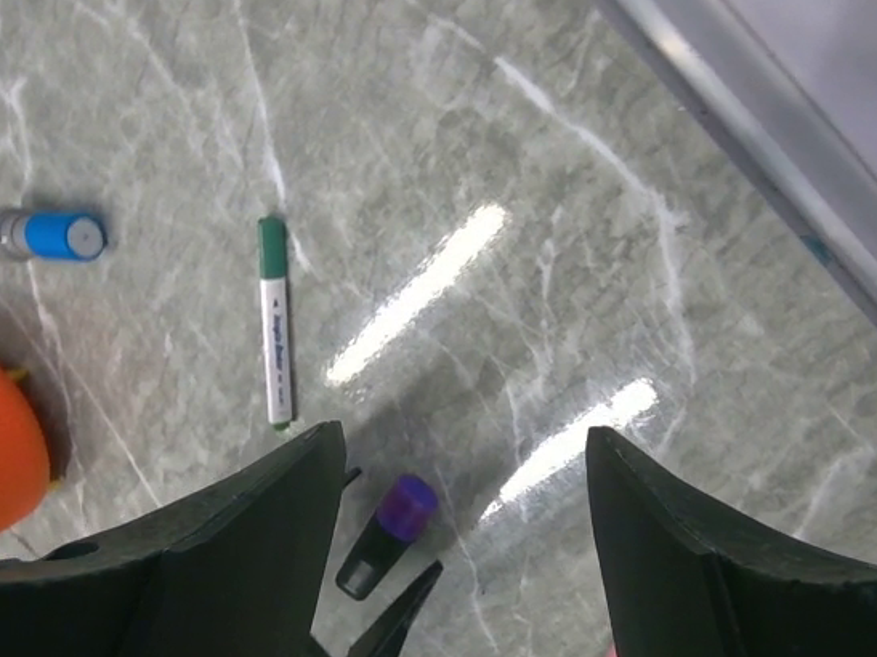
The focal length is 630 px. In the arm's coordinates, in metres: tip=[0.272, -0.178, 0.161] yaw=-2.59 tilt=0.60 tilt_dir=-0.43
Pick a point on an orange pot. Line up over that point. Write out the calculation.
Orange pot: at (2, 451)
Where the gripper would land: (594, 280)
Offset right in the image ≈ -0.369 m
Offset up in the image ≈ -0.136 m
Image right, in the arm's axes = (cos(yaw), sin(yaw)) = (cos(-2.59), sin(-2.59)) = (-0.852, -0.524)
Image up, in the arm's axes = (-sin(yaw), cos(yaw)) = (0.524, -0.852)
Move = offset right · image right + offset up · image up = -0.369 · (-0.852, -0.524) + (-0.136) · (0.524, -0.852) = (0.243, 0.309) m
New position = tip + move = (0.272, -0.178) + (0.243, 0.309) = (0.515, 0.131) m
Length of the move = √(0.243² + 0.309²) = 0.393 m
Lined up before moving (within 0.02 m)? 0.393 ≥ 0.02, so no
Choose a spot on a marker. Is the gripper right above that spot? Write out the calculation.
Marker: at (270, 226)
Where the gripper would land: (594, 280)
Offset right in the image ≈ -0.164 m
Offset up in the image ≈ 0.015 m
Image right, in the arm's axes = (cos(yaw), sin(yaw)) = (cos(-2.59), sin(-2.59)) = (-0.852, -0.524)
Image up, in the arm's axes = (-sin(yaw), cos(yaw)) = (0.524, -0.852)
Move = offset right · image right + offset up · image up = -0.164 · (-0.852, -0.524) + 0.015 · (0.524, -0.852) = (0.148, 0.073) m
New position = tip + move = (0.272, -0.178) + (0.148, 0.073) = (0.420, -0.105) m
Length of the move = √(0.148² + 0.073²) = 0.165 m
Lined up (within 0.02 m)? 0.165 ≥ 0.02, so no
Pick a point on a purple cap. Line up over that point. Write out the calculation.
Purple cap: at (409, 503)
Where the gripper would land: (594, 280)
Offset right in the image ≈ -0.089 m
Offset up in the image ≈ -0.130 m
Image right, in the arm's axes = (cos(yaw), sin(yaw)) = (cos(-2.59), sin(-2.59)) = (-0.852, -0.524)
Image up, in the arm's axes = (-sin(yaw), cos(yaw)) = (0.524, -0.852)
Move = offset right · image right + offset up · image up = -0.089 · (-0.852, -0.524) + (-0.130) · (0.524, -0.852) = (0.008, 0.157) m
New position = tip + move = (0.272, -0.178) + (0.008, 0.157) = (0.280, -0.021) m
Length of the move = √(0.008² + 0.157²) = 0.157 m
Lined up before moving (within 0.02 m)? 0.157 ≥ 0.02, so no
